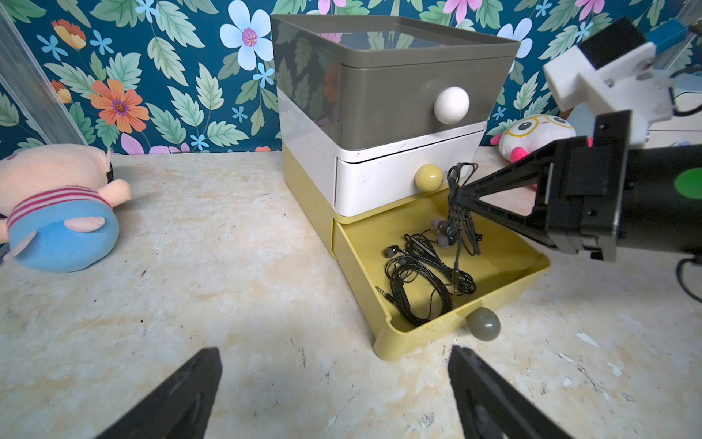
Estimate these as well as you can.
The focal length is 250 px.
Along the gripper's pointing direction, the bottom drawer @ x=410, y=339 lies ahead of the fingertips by 77mm.
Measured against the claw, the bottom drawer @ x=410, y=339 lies right.
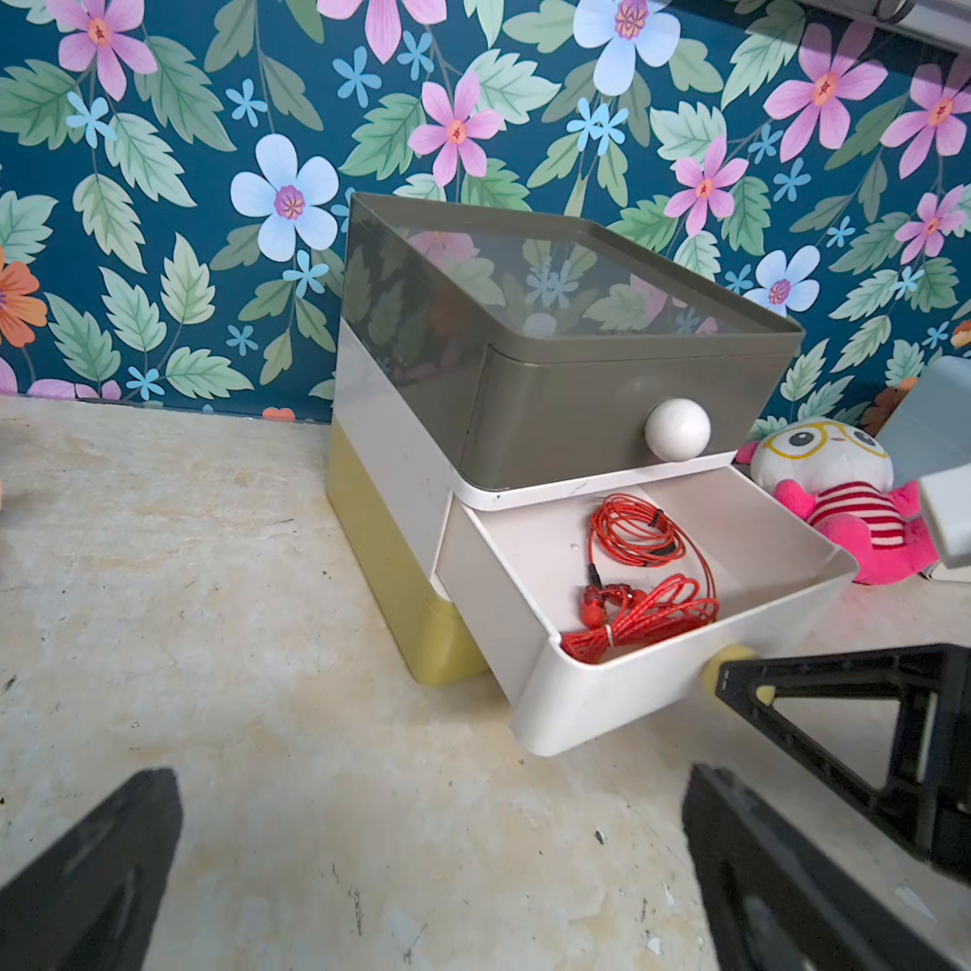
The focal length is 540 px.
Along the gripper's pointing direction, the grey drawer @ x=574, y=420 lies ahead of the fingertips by 167mm.
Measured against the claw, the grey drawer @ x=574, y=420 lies right.
